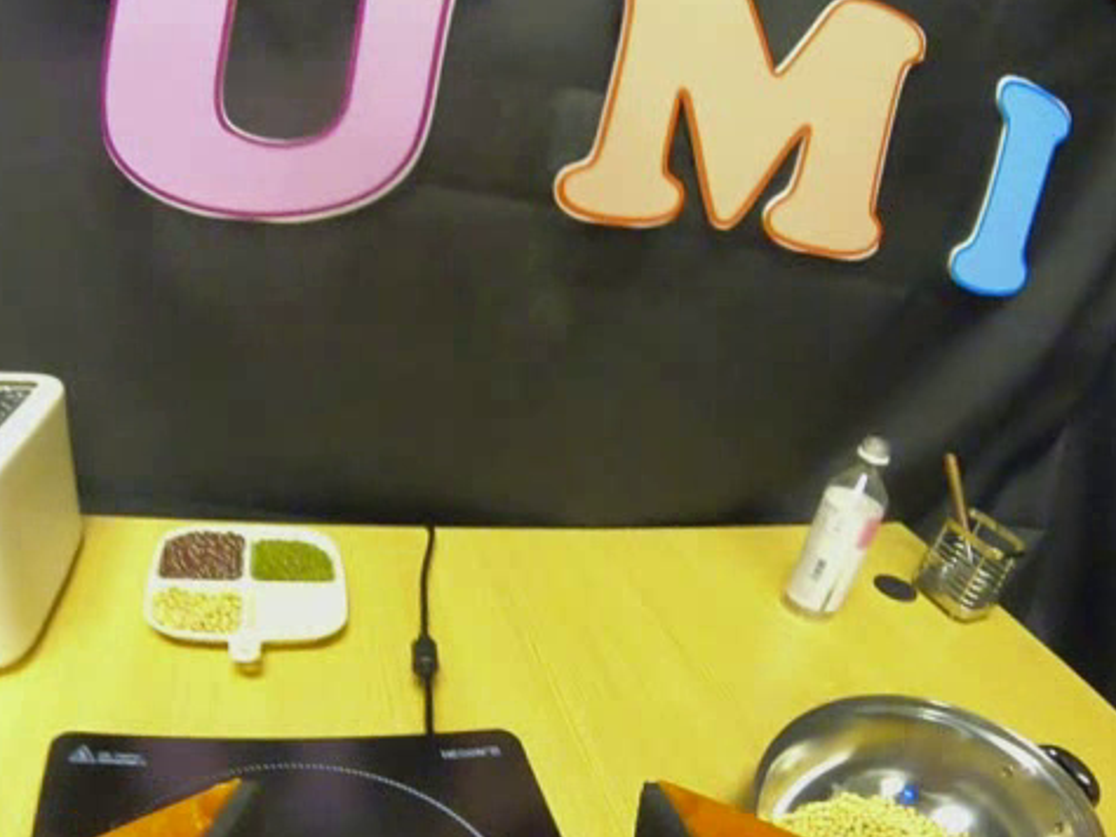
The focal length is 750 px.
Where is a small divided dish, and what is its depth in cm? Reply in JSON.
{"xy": [250, 581], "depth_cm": 56.7}
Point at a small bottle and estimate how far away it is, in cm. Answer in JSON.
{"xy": [844, 523], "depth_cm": 60.1}
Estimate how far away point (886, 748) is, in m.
0.40
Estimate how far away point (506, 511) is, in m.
0.72
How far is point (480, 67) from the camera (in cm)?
51.7
